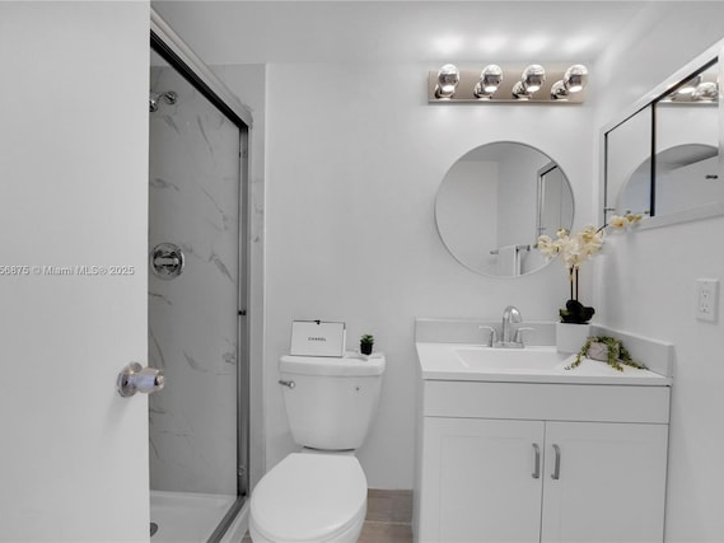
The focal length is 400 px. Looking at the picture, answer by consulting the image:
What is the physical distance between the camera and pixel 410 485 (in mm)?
1915

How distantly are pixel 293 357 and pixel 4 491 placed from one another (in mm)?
1226

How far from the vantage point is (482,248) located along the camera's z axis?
1859mm

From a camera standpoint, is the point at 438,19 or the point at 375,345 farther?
the point at 375,345

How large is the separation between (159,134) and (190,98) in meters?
0.21

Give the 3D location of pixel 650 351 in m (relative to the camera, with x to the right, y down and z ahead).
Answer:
(0.99, 0.27, 1.34)

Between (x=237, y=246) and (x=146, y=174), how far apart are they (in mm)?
1054

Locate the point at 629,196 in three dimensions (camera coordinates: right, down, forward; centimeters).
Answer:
(103, -29, 151)

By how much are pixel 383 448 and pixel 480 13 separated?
1.91 m

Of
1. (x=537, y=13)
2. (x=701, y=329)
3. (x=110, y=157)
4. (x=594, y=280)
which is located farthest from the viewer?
(x=594, y=280)

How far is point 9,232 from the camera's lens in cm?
52

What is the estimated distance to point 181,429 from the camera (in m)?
1.86

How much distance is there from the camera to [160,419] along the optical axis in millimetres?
1859

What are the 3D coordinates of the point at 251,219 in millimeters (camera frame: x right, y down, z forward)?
(-518, -245, 1917)

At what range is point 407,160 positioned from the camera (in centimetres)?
189

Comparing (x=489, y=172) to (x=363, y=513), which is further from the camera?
(x=489, y=172)

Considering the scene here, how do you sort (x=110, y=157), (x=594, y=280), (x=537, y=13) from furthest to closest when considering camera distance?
(x=594, y=280), (x=537, y=13), (x=110, y=157)

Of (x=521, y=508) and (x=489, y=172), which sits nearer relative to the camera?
(x=521, y=508)

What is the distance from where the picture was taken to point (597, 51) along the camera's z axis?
1.75m

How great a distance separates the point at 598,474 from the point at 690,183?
0.96 meters

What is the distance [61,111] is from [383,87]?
1537 millimetres

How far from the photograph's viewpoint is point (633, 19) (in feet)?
4.96

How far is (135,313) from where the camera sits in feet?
2.56
